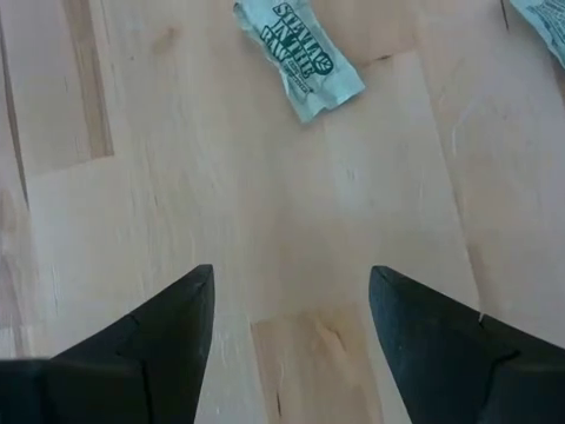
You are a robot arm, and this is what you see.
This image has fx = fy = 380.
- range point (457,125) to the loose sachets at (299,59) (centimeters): 6.6
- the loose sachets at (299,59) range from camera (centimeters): 14.8
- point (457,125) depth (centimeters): 15.0
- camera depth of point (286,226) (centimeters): 15.2
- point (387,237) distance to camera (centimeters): 14.9
